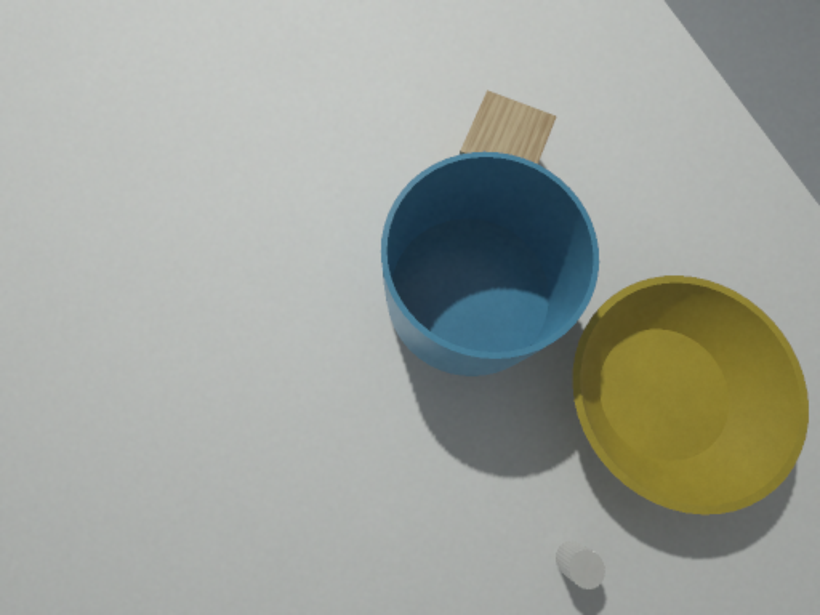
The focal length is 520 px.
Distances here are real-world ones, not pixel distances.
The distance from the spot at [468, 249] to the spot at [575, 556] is 16.2 cm.
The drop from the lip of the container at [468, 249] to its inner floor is 6.6 cm.
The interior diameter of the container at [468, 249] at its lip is 8.8 cm.
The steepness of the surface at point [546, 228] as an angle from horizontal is 90 degrees.
